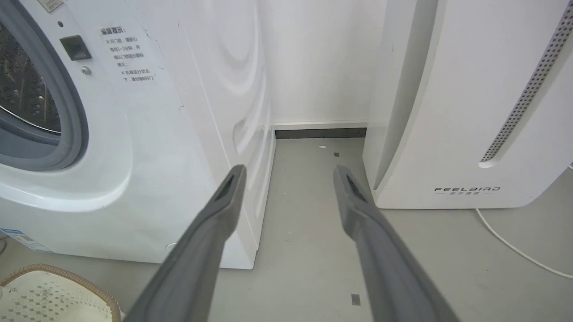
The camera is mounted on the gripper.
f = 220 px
The surface at (349, 51) vs the surface at (206, 267), which is nearer the lens?
=> Should be the surface at (206, 267).
The surface at (376, 57) vs the surface at (503, 256), which is nearer the lens?
=> Should be the surface at (503, 256).
The surface at (160, 54) vs the surface at (527, 216), which is nearer the lens?
=> Should be the surface at (160, 54).
The surface at (262, 257) — depth in centimeters? Roughly is fine.
=> Maybe 53 cm.
